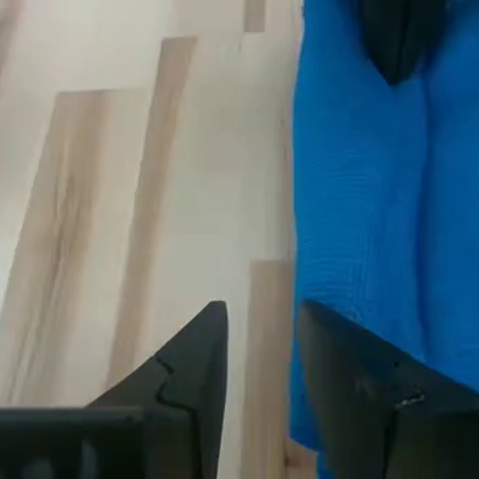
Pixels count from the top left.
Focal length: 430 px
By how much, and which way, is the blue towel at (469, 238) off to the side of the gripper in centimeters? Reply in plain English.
The lateral offset of the blue towel at (469, 238) from the gripper fingertips is 6.2 cm right.

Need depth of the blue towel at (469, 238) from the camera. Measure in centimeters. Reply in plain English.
The distance from the camera to the blue towel at (469, 238) is 12.4 cm.

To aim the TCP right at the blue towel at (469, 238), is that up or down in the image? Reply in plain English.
In this camera frame, the fingers aim at the blue towel at (469, 238) once they move up.

